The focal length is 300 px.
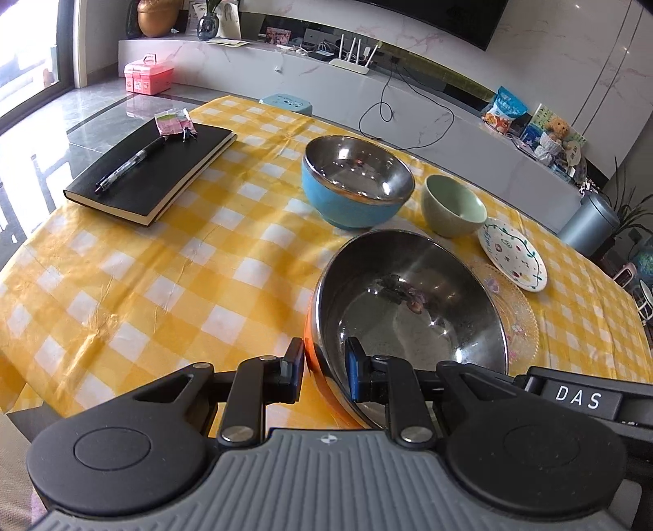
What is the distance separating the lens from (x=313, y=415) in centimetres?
21.8

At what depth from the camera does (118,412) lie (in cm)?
5.8

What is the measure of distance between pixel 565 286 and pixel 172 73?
209.6 centimetres

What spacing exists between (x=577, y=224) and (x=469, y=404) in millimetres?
1887

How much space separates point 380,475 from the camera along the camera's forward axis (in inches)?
1.89

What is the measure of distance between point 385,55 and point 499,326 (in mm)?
1743

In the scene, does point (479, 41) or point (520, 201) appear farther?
point (520, 201)

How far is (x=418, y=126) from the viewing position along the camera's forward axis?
4.606 ft

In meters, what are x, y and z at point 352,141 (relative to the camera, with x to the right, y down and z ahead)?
(0.032, -0.167, 0.362)

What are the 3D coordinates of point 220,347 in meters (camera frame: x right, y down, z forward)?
(-0.087, 0.061, 0.233)

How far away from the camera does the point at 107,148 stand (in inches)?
39.53

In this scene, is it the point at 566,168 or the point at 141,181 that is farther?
the point at 566,168

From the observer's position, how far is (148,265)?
0.850 ft

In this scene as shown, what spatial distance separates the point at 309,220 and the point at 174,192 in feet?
0.529

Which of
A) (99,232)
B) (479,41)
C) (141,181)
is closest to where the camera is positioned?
(99,232)

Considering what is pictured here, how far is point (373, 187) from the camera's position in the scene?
1.187 ft

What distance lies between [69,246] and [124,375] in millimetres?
168

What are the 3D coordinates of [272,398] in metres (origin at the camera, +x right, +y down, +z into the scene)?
(-0.019, 0.043, 0.097)

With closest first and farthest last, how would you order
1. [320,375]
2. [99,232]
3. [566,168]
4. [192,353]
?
[320,375] → [192,353] → [99,232] → [566,168]

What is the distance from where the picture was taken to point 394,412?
69 mm

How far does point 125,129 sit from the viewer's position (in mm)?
1118

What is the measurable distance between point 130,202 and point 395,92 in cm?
144.1

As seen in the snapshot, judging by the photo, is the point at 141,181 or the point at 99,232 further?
the point at 141,181
